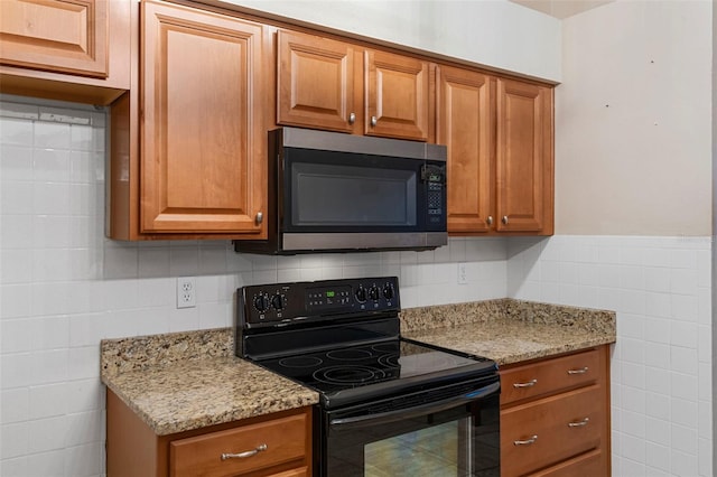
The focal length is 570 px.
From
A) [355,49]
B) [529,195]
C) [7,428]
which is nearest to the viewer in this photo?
[7,428]

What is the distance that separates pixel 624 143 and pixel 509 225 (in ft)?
2.02

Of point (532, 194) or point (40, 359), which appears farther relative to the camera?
point (532, 194)

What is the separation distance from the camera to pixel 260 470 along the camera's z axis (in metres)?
1.60

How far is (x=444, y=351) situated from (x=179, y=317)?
1018mm

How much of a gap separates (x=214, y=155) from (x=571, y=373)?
5.58 ft

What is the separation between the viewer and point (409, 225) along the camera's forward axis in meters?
2.20

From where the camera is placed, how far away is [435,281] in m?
2.77

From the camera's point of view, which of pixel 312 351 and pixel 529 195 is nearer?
pixel 312 351

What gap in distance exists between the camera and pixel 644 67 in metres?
2.44

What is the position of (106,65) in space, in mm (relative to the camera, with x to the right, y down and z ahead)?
(-730, -502, 1646)

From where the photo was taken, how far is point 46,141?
1.81m

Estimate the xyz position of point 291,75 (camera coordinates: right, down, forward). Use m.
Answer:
(-0.23, -0.57, 1.97)

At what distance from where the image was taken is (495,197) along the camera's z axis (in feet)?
8.45

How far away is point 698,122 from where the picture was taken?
2268mm

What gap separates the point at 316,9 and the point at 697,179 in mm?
1635

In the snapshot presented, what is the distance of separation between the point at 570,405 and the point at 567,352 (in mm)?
242

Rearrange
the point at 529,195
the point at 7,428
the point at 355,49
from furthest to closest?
the point at 529,195, the point at 355,49, the point at 7,428

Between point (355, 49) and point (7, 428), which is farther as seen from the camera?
point (355, 49)

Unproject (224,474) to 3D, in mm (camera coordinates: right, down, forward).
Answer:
(-364, 640, 1540)

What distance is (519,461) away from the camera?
2.23 metres

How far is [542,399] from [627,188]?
100 cm

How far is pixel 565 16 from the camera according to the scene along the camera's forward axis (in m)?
2.74
